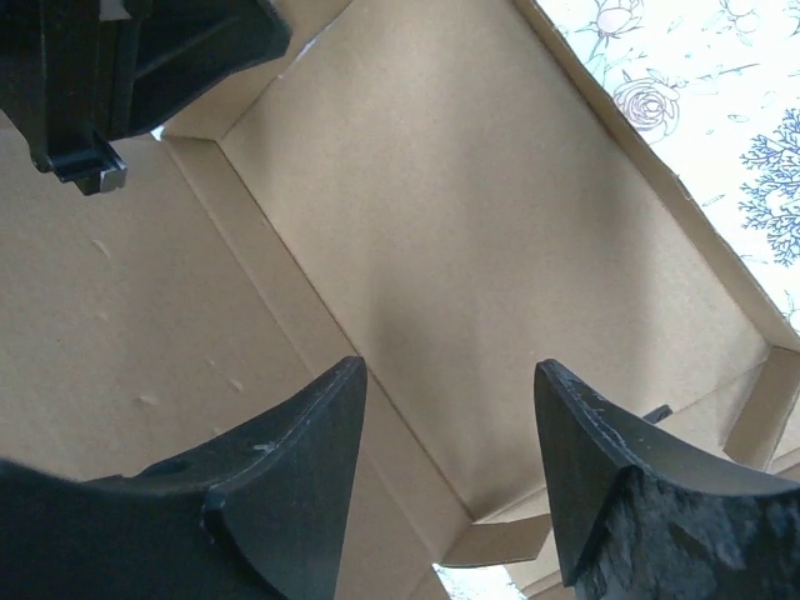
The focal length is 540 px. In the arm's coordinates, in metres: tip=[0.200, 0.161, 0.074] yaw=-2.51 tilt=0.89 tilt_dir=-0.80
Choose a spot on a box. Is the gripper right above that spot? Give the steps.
Box: pixel (401, 205)
Going straight down, the gripper lands at: (483, 352)
Gap right in the image ≈ -0.034 m
Gap up in the image ≈ 0.061 m
Image right, in the arm's axes = (cos(yaw), sin(yaw)) = (cos(-2.51), sin(-2.51)) = (-0.807, -0.590)
Image up, in the arm's axes = (-sin(yaw), cos(yaw)) = (0.590, -0.807)
Move = gap right × image right + gap up × image up = -0.034 × (-0.807, -0.590) + 0.061 × (0.590, -0.807) = (0.063, -0.029) m
Target = tip + move = (0.200, 0.161) + (0.063, -0.029) = (0.263, 0.132) m
Distance to move = √(0.063² + (-0.029)²) = 0.069 m
Lined up (within 0.02 m)? 0.069 ≥ 0.02, so no
